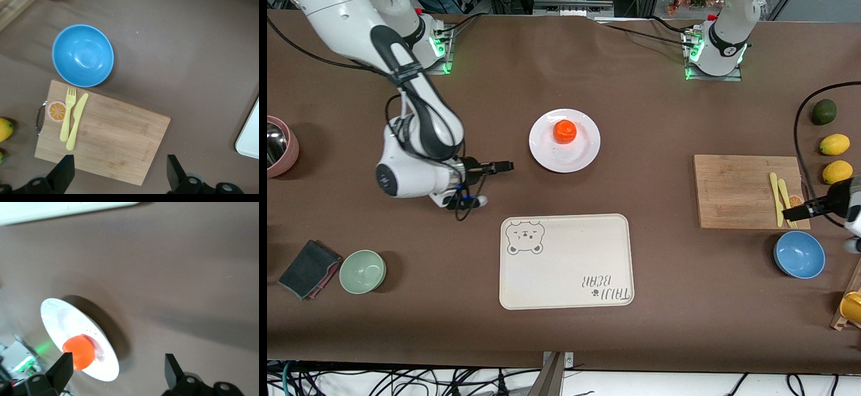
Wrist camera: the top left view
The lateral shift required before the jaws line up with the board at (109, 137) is five centimetres left.
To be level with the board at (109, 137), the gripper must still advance twenty-seven centimetres.
